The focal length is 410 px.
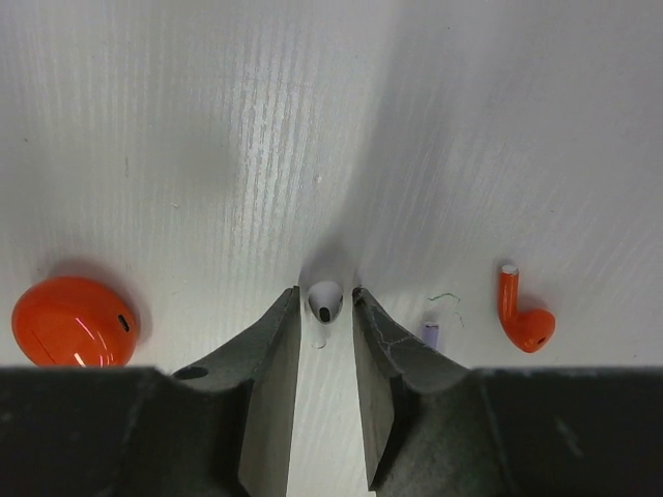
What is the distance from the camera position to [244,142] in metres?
0.132

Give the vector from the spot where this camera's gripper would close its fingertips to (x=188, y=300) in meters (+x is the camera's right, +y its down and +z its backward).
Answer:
(-0.057, 0.004, -0.016)

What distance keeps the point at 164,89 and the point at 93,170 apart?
1.70 inches

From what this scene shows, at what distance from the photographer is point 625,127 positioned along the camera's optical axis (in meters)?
0.113

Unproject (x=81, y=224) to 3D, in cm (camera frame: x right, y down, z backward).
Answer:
(-9.8, -1.0, -15.7)

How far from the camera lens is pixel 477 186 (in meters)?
0.127

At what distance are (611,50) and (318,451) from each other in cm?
19.4

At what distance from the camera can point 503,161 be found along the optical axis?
122 mm

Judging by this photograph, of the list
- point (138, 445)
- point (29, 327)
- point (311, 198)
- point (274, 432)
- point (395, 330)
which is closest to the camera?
point (138, 445)

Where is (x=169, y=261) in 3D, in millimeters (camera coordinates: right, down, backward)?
(-64, 5, -158)

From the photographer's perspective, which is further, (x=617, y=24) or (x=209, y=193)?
(x=209, y=193)

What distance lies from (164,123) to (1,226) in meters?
0.090

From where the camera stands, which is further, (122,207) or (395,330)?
(122,207)

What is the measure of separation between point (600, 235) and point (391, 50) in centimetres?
8.7

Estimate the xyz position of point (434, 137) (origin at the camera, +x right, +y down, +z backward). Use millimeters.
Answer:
(31, -34, -122)

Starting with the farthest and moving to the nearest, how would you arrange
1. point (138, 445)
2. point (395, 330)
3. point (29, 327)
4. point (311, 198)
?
point (29, 327) → point (311, 198) → point (395, 330) → point (138, 445)

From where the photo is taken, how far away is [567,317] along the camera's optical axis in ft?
0.467

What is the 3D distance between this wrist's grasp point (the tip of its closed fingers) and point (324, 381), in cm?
4.7

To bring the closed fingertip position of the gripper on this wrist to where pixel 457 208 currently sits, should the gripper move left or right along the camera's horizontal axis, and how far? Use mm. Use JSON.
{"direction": "right", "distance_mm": 43}

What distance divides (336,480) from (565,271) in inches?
5.95

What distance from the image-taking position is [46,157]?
5.75 inches

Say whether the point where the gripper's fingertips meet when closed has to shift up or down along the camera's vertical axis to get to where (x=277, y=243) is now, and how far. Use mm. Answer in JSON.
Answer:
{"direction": "up", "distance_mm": 19}

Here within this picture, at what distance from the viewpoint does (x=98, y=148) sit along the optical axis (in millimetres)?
141

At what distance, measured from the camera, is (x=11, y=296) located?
181 mm

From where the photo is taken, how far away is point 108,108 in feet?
0.439

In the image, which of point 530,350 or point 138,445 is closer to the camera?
point 138,445

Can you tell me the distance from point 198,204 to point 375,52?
7.8 cm
